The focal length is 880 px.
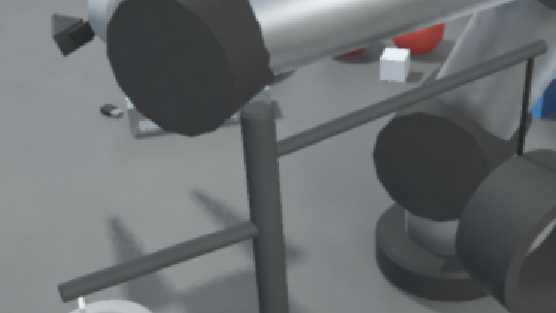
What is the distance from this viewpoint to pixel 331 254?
865 mm

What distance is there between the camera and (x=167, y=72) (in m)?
0.609

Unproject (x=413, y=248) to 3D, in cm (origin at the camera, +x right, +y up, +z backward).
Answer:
(12.5, -8.5, -80.9)

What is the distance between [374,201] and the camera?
937 mm

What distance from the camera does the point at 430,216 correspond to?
761 mm

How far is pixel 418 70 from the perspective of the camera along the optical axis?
1190 millimetres

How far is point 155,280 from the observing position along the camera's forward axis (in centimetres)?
84.7

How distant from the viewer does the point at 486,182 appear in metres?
0.519

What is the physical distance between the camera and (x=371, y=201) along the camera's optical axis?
0.937 metres

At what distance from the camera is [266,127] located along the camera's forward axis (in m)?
0.417
